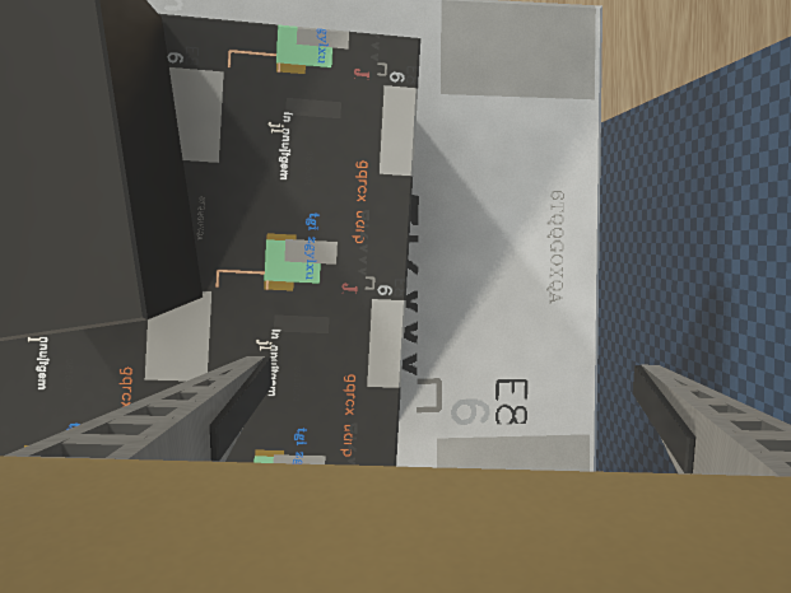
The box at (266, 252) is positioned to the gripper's left.
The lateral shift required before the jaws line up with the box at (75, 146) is 8.4cm to the left.
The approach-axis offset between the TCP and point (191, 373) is 5.2cm.
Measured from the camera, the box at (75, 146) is 15.4cm away.
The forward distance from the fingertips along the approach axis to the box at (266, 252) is 6.2cm.
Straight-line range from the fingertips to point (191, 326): 9.9cm.
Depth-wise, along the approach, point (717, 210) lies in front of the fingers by 34.7cm.
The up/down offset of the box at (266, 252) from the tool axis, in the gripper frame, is 1.7cm up.
